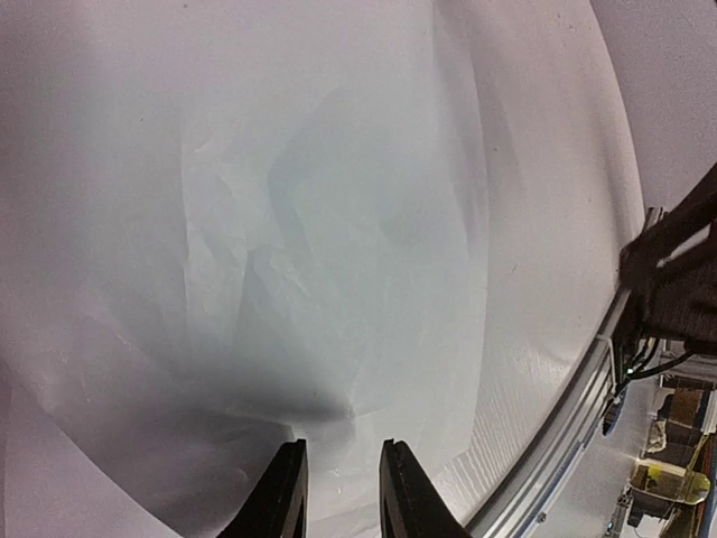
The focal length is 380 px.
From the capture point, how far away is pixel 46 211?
0.090 meters

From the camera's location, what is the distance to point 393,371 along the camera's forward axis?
16.9 centimetres

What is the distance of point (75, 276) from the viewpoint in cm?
9.7

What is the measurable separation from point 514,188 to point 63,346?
242 mm

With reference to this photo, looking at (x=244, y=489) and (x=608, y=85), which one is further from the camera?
(x=608, y=85)

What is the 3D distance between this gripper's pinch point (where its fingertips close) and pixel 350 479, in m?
0.082

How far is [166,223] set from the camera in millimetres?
113

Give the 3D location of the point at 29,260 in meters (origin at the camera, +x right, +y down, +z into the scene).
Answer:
(-0.097, 0.000, 0.088)

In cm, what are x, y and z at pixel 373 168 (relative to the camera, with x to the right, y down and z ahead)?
(1.0, -3.9, 15.8)

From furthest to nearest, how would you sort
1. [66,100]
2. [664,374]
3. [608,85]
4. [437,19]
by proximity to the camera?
[664,374] > [608,85] > [437,19] > [66,100]

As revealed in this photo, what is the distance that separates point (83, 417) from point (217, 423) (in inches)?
1.91

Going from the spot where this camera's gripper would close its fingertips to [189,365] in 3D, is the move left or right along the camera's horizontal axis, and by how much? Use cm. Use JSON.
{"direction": "left", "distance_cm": 5.4}

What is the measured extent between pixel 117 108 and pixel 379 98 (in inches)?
4.24

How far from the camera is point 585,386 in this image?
29.3 centimetres

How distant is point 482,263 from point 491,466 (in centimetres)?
14.6

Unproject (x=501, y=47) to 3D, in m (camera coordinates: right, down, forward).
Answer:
(0.102, -0.143, 0.214)

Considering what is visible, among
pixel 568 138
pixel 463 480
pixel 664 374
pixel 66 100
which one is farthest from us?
pixel 664 374

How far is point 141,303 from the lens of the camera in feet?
0.358

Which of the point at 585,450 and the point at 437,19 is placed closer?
the point at 437,19

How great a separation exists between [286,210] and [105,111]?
73 mm

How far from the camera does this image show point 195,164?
0.117 metres

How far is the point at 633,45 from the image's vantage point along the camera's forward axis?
35.0 centimetres

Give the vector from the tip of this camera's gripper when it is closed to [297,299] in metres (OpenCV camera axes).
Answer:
(-0.019, -0.038, 0.047)

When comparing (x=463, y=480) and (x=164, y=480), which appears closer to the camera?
(x=164, y=480)

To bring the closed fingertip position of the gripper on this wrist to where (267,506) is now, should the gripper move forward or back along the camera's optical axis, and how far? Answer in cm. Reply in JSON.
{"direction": "back", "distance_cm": 3.1}

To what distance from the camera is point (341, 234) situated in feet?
0.494

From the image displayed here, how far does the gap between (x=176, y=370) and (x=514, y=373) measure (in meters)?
0.209
